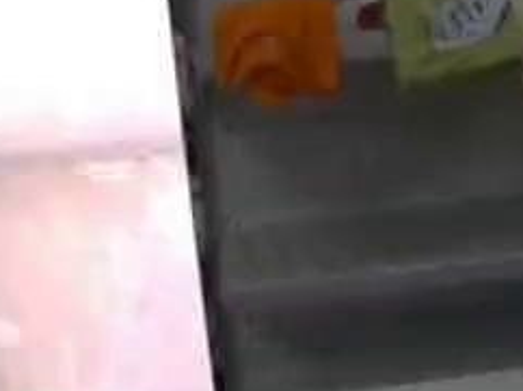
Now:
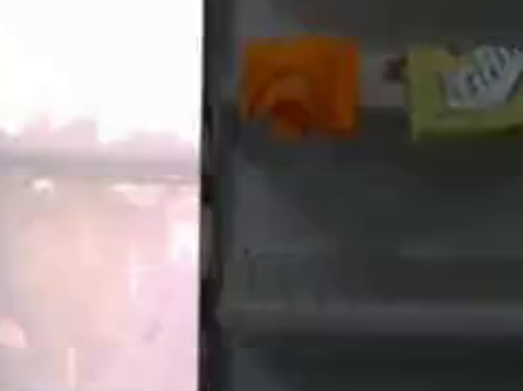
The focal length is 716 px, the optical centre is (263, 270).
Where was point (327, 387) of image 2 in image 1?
[339, 351]
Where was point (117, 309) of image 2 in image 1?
[114, 299]
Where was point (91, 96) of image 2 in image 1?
[54, 82]
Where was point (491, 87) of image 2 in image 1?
[477, 22]
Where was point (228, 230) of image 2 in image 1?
[216, 204]
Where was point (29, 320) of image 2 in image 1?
[25, 322]
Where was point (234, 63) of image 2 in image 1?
[199, 29]
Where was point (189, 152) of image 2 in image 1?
[164, 128]
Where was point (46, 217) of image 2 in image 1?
[26, 214]
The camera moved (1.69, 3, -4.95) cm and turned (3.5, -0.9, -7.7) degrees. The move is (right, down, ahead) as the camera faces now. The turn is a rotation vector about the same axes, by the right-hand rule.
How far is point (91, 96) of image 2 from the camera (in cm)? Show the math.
Same point in image 1: (54, 82)
Lens distortion: small
Corrected for the turn = (54, 82) rotated by (-3.5, 0.9, 7.7) degrees = (93, 104)
Shift in y = 104 - 96 = 8 px, too small to triangulate
Estimated depth ≈ 167.7 cm
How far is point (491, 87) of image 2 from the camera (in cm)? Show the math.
Same point in image 1: (477, 22)
Lens distortion: small
Corrected for the turn = (477, 22) rotated by (-3.5, 0.9, 7.7) degrees = (513, 100)
Shift in x = 513 - 491 = 22 px
Pixels from centre = 513 - 263 = 250 px
Depth = (focal length × move right - pixels from centre × move ahead) / shift = (716 × 1.69 - 250 × (-4.95)) / 22 = (1210.04 - (-1237.5)) / 22 = 2447.54 / 22 = 111.3 cm
